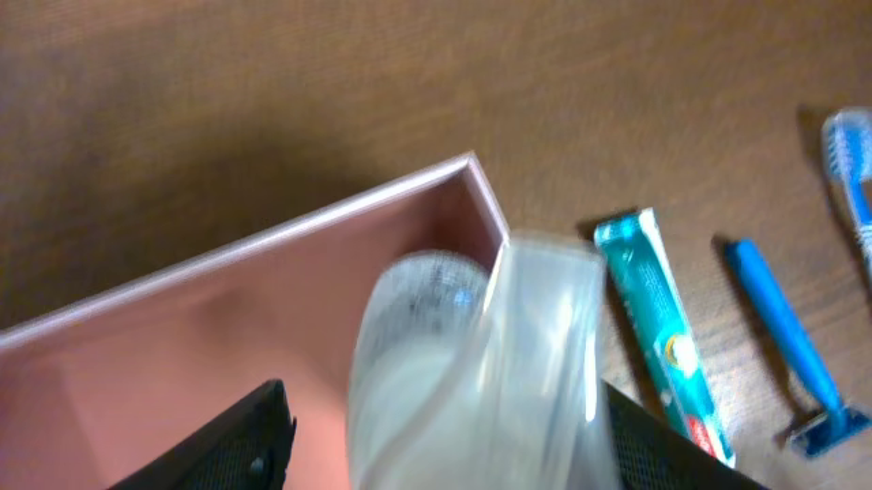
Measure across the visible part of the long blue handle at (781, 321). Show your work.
Physical span ≈ 9.6 cm
Edges: (735, 242), (835, 412)
Span in the image = √((835 - 735)² + (412 - 242)²) = 197 px
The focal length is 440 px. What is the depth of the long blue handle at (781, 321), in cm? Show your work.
Distance from the camera = focal length × physical span / span in the image = 440 × 9.6 / 197 = 21.4 cm
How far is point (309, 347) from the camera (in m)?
0.214
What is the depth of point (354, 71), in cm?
22.9
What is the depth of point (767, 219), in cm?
24.3
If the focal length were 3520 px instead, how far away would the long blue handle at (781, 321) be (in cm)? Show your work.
Distance from the camera = focal length × physical span / span in the image = 3520 × 9.6 / 197 = 171.5 cm
